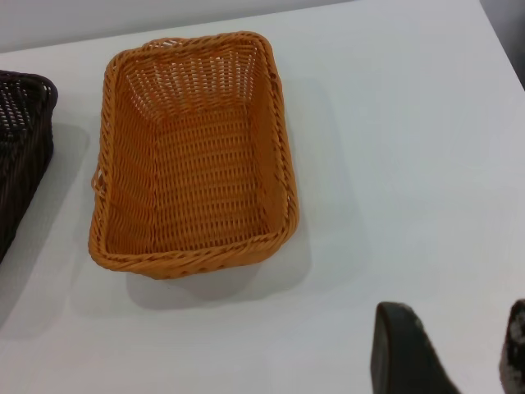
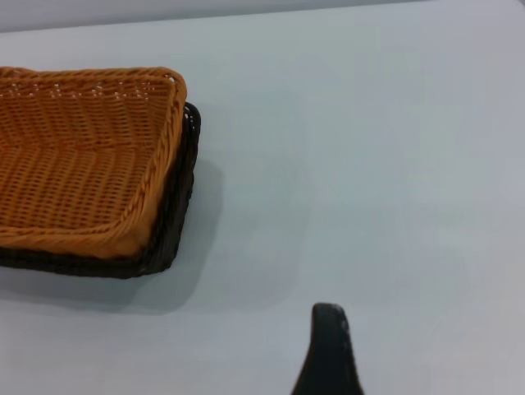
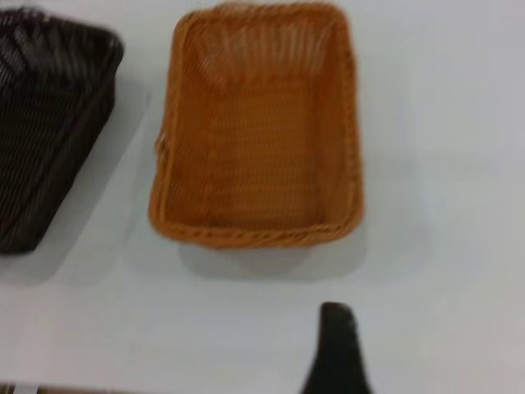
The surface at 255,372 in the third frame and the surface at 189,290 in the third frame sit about 102 millimeters from each other.
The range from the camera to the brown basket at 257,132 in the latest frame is 570 millimeters.
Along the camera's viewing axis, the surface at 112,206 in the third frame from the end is 495 millimeters out.
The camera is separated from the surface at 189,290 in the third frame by 497 millimeters.
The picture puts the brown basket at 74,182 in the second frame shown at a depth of 560 millimeters.
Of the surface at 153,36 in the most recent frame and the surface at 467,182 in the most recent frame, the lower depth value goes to the surface at 467,182 in the most recent frame.
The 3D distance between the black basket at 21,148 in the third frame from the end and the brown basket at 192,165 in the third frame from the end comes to 185 millimeters.
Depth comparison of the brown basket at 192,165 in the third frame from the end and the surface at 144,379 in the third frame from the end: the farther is the brown basket at 192,165 in the third frame from the end.
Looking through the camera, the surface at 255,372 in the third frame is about 454 millimeters away.
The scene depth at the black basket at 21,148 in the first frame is 549 millimeters.
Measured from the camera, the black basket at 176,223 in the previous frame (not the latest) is 477 millimeters away.
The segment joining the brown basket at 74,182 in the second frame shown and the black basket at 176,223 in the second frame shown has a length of 158 millimeters.
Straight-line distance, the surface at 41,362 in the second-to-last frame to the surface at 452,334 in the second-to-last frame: 385 millimeters.
